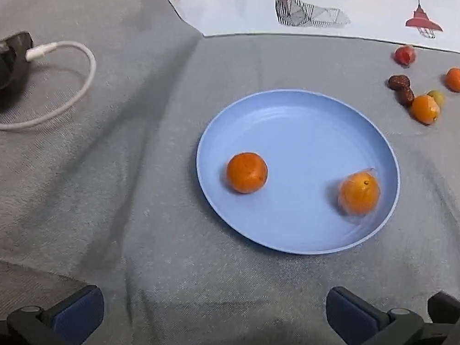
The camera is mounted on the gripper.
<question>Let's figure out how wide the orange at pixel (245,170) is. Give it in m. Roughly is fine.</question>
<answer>I'd say 0.04 m.</answer>
